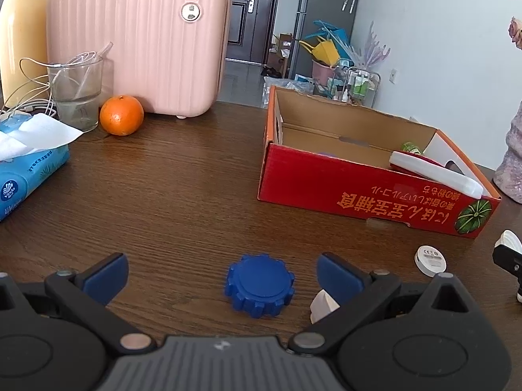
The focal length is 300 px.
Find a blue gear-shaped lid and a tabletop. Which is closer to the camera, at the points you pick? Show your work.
Blue gear-shaped lid: pixel (259, 291), depth ≈ 20.5 cm
Tabletop: pixel (166, 196), depth ≈ 31.0 cm
Comparison: 20.5 < 31.0
Closer: blue gear-shaped lid
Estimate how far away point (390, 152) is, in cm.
48.2
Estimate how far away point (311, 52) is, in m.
2.460
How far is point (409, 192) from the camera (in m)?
0.278
